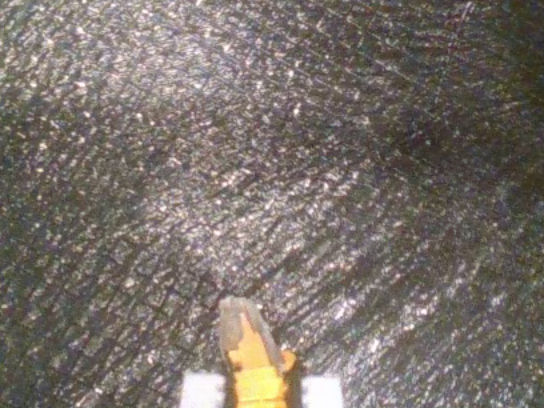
[INFO] the spot at pixel (203, 90) distance from viewpoint: 31.3 cm.
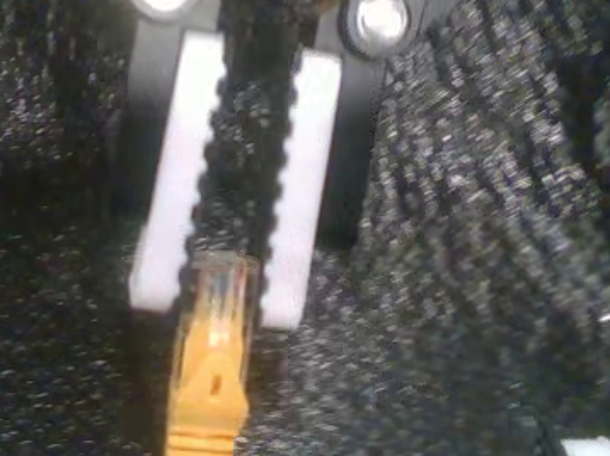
[INFO] the spot at pixel (101, 399) distance from viewpoint: 43.7 cm.
